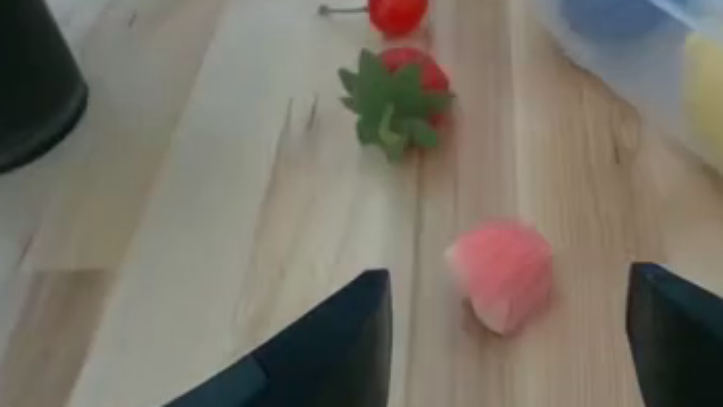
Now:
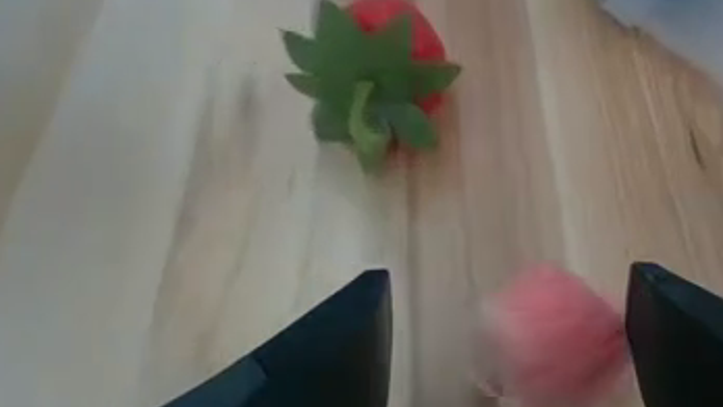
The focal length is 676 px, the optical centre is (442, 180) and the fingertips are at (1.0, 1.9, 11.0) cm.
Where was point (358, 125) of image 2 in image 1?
[386, 132]
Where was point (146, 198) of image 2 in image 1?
[243, 181]
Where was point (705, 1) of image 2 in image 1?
[632, 54]
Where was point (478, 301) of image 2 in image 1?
[459, 245]
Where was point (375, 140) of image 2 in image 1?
[397, 140]
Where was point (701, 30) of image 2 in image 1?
[627, 73]
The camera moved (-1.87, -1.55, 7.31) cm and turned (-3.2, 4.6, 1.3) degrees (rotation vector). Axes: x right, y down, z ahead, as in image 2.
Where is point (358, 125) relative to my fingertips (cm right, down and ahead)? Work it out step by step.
In image 1: (386, 132)
Lens distortion: small
With the camera's turn undone = (386, 132) rotated by (3.2, -4.6, -1.3) degrees = (329, 95)
Shift in y = 95 - 125 = -30 px
Pixels from centre = 95 - 180 = -85 px
Depth = (focal length * move down - pixels from centre * move ahead) / shift = (676 * (-1.55) - (-85) * 7.31) / (-30) = (-1047.8 - (-621.35)) / (-30) = -426.45 / (-30) = 14.2 cm
Right of the camera = (x - centre x) * depth / focal length = (358 - 442) * 14.2 / 676 = -1.8 cm
Down from the camera = (y - centre y) * depth / focal length = (125 - 180) * 14.2 / 676 = -1.2 cm
Offset = (right, down, depth) - fingertips = (-1.8, -1.2, 14.2) - (1.0, 1.9, 11.0) = (-2.8, -3.1, 3.2) cm
Between the fingers? no
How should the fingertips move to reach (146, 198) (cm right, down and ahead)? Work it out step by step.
In image 1: (243, 181)
Lens distortion: small
With the camera's turn undone = (243, 181) rotated by (3.2, -4.6, -1.3) degrees = (182, 148)
Shift in y = 148 - 198 = -50 px
Pixels from centre = 148 - 180 = -32 px
Depth = (focal length * move down - pixels from centre * move ahead) / shift = (676 * (-1.55) - (-32) * 7.31) / (-50) = (-1047.8 - (-233.92)) / (-50) = -813.88 / (-50) = 16.3 cm
Right of the camera = (x - centre x) * depth / focal length = (146 - 442) * 16.3 / 676 = -7.1 cm
Down from the camera = (y - centre y) * depth / focal length = (198 - 180) * 16.3 / 676 = 0.4 cm
Offset = (right, down, depth) - fingertips = (-7.1, 0.4, 16.3) - (1.0, 1.9, 11.0) = (-8.1, -1.5, 5.3) cm
Between the fingers? no
